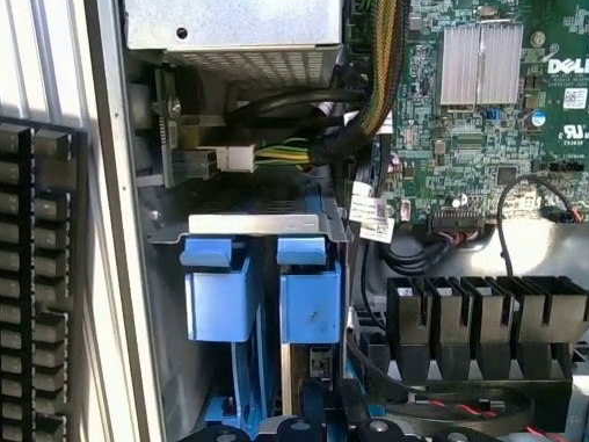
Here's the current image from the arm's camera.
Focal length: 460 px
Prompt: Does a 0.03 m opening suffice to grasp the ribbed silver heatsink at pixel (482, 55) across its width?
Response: No.

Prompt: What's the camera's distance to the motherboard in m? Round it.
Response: 0.27 m or so.

